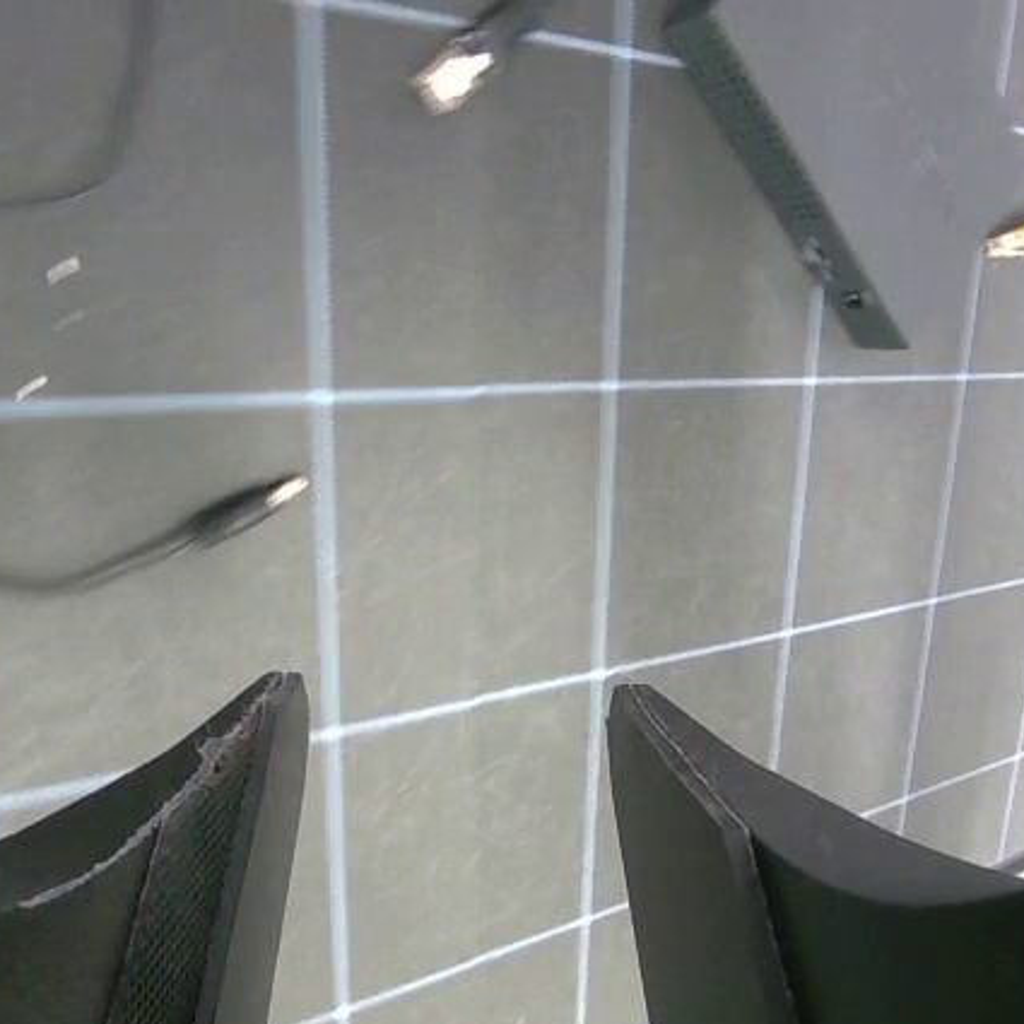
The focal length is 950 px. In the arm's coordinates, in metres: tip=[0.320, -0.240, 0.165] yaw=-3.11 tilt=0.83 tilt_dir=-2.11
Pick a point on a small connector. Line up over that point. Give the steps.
Small connector: at (259, 502)
Spot straight below the gripper: (196, 557)
Error right in the image ≈ 0.018 m
Error up in the image ≈ 0.015 m
Image right, in the arm's axes = (cos(yaw), sin(yaw)) = (cos(-3.11), sin(-3.11)) = (-1.000, -0.032)
Image up, in the arm's axes = (-sin(yaw), cos(yaw)) = (0.032, -1.000)
Move = error right × image right + error up × image up = 0.018 × (-1.000, -0.032) + 0.015 × (0.032, -1.000) = (-0.018, -0.016) m
Goal = tip + move = (0.320, -0.240) + (-0.018, -0.016) = (0.302, -0.256) m
Length of the move = √((-0.018)² + (-0.016)²) = 0.024 m
Lined up to begin with (within 0.02 m)? 0.024 ≥ 0.02, so no
